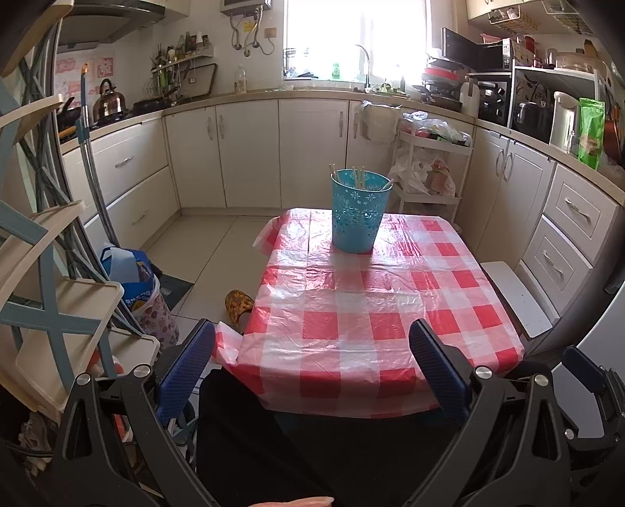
Prompt: Say the depth of the bag at [141, 293]. Use mm. Roughly is fine. Just the number.
Response: 581

Prompt: Which object has the greater depth, the blue perforated basket at [359, 212] or the slipper at [238, 304]?
Response: slipper

Prompt: The bag at [141, 293] to the blue perforated basket at [359, 212], how far? Use mm. Roughly is fine. Just the number.
Response: 644

Prompt: Using depth, how far is the slipper at [238, 304] from the spot at [169, 241]? Use mm. Roughly is fine. Just the number.
Response: 793

Prompt: I'm trying to figure out if the spot at [234, 323] or the spot at [328, 374] is closer to the camera. Which?
Response: spot at [328, 374]

Prompt: How far off is the spot at [194, 223] from whoever took this picture? Use mm. Roughly is fine. Just the number.
Response: 1457

Prompt: How far does the spot at [254, 219] lie from the point of view of this shot? Use mm. Roughly is fine. Just the number.
Response: 1496

